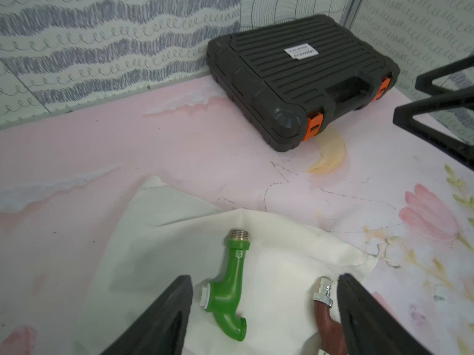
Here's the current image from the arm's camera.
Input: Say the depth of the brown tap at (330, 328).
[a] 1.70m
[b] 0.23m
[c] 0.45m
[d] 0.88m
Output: [b]
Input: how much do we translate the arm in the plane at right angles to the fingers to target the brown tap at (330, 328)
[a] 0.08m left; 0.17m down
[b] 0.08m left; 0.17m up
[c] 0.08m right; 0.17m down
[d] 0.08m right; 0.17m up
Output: [c]
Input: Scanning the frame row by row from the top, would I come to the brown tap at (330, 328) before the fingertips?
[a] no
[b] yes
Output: [a]
